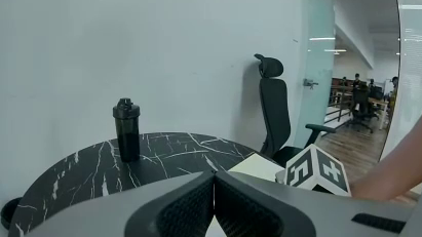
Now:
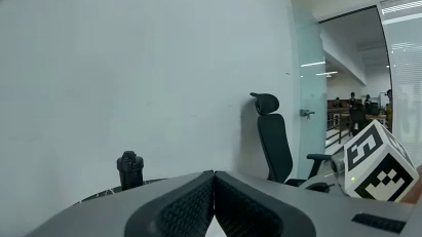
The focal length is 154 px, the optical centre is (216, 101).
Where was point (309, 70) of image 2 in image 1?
[317, 44]
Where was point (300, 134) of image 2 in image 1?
[301, 104]
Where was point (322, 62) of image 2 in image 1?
[332, 37]
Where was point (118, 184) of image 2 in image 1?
[115, 135]
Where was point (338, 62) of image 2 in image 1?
[348, 39]
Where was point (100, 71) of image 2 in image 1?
[99, 23]
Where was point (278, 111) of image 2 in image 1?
[282, 77]
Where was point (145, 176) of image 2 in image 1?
[141, 130]
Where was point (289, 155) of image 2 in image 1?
[288, 121]
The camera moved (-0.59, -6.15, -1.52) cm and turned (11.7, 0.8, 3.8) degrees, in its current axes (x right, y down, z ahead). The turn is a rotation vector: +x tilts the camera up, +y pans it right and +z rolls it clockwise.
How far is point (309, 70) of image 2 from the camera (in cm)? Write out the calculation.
In image 1: (317, 44)
Lens distortion: too large to triangulate
Depth ≈ 158.4 cm
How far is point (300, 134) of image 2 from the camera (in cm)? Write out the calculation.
In image 1: (301, 104)
Lens distortion: too large to triangulate
Depth ≈ 147.8 cm
